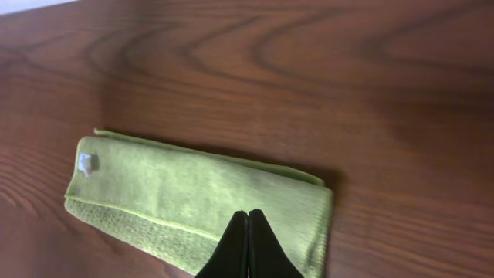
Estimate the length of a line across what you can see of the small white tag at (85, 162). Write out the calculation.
Actual size ≈ 2.8 cm
Endpoints: (85, 154), (85, 176)
Apparent size = 176 − 154 = 22 px
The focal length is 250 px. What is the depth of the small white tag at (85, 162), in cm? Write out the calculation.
Depth = focal length × actual size ÷ apparent size = 250 × 2.8 ÷ 22 = 31.8 cm
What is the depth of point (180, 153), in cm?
26.3
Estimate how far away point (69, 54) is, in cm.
39.7
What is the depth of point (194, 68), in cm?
28.6
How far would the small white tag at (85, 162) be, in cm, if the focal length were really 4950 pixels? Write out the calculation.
Depth = focal length × actual size ÷ apparent size = 4950 × 2.8 ÷ 22 = 630.0 cm
